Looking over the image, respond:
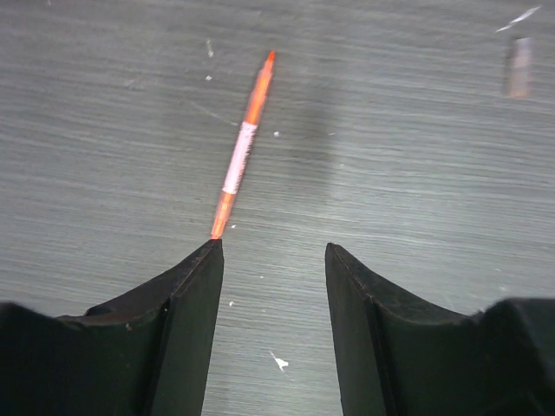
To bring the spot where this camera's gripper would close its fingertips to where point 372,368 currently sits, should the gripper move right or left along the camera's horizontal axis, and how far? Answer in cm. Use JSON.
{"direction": "right", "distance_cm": 2.3}

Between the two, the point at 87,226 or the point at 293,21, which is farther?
the point at 87,226

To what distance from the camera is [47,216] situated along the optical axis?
0.819 ft

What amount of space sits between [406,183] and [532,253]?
0.11 meters

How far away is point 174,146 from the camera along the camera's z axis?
23.1cm

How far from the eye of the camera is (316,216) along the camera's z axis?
243mm

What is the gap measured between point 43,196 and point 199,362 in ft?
0.69

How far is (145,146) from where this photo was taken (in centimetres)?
23.2

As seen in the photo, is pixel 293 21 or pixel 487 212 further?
pixel 487 212

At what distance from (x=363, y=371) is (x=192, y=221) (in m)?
0.19

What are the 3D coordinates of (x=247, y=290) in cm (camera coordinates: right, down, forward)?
(-2.3, 6.3, 26.4)

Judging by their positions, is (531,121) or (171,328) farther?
(531,121)

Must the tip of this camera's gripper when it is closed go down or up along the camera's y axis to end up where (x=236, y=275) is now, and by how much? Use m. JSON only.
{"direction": "down", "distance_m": 0.033}

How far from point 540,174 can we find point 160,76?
10.32 inches

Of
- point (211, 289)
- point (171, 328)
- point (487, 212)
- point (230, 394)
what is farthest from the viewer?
point (230, 394)

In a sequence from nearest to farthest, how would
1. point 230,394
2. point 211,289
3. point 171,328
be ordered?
point 171,328 < point 211,289 < point 230,394

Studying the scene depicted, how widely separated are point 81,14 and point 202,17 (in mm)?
75

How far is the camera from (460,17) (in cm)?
20.2

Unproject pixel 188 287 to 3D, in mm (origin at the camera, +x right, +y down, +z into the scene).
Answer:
(-24, 21, 93)

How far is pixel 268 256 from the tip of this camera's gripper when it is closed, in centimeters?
10.6

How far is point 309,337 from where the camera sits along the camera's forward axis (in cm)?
27.5

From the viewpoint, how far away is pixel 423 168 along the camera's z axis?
0.23 metres

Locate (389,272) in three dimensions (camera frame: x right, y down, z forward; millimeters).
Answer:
(84, 48, 255)

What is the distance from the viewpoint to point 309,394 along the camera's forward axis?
294 mm

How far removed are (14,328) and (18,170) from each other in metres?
0.26

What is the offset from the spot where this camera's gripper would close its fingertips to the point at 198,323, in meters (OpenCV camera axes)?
(-0.022, 0.017, -0.048)

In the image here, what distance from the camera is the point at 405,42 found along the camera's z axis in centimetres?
20.7
